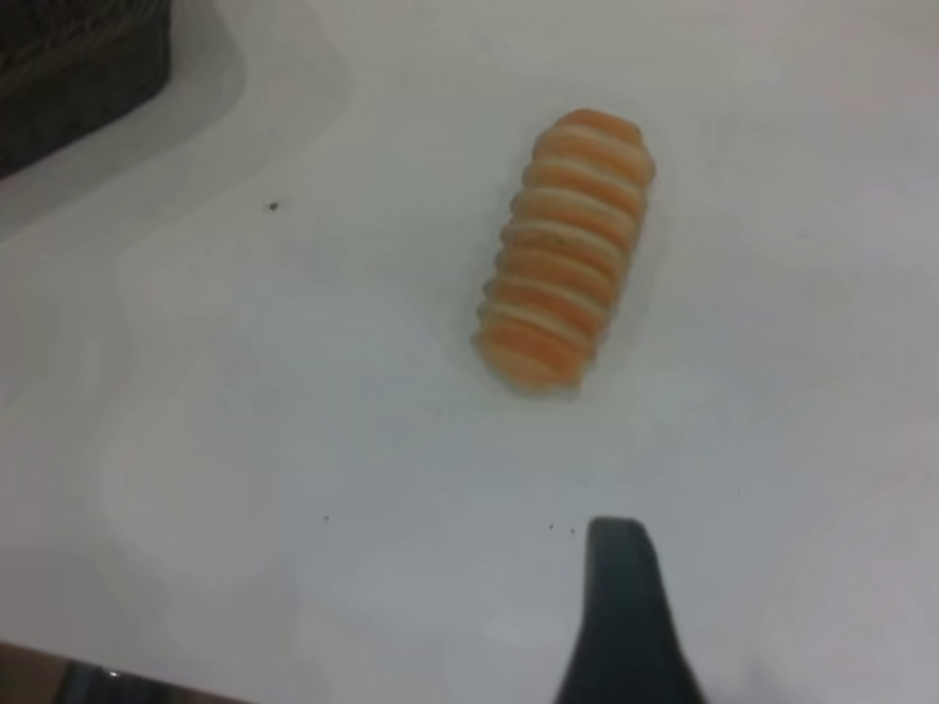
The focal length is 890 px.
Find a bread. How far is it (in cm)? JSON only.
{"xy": [565, 272], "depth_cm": 41.2}
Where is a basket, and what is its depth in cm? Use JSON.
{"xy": [81, 66], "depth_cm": 46.5}
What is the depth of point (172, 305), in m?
0.47
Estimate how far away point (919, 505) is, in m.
0.40
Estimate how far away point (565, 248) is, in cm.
41.7
